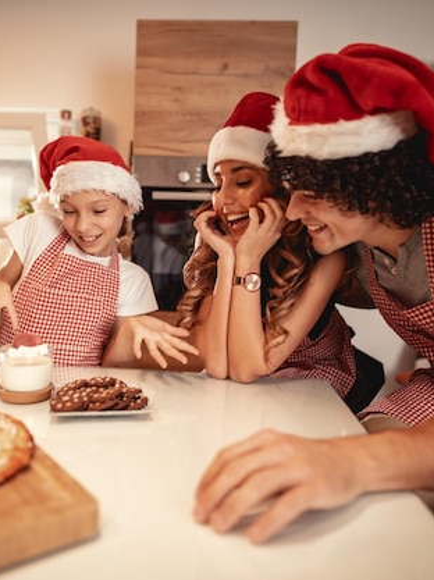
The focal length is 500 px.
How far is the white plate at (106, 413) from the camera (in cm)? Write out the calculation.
Edge pixels: (50, 415), (151, 411)
True size ~ 18.3 cm
Apparent size = sqrt((151 - 50)**2 + (415 - 411)**2) = 101 px
Distance = focal length * true size / apparent size = 500 * 18.3 / 101 = 90.6 cm
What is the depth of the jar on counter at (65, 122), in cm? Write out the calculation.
Edge pixels: (66, 108), (66, 135)
True size ~ 17.2 cm
Apparent size = 135 - 108 = 27 px
Distance = focal length * true size / apparent size = 500 * 17.2 / 27 = 318.5 cm
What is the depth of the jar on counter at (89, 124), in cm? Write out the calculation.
Edge pixels: (91, 107), (91, 138)
True size ~ 19.4 cm
Apparent size = 138 - 107 = 31 px
Distance = focal length * true size / apparent size = 500 * 19.4 / 31 = 312.9 cm
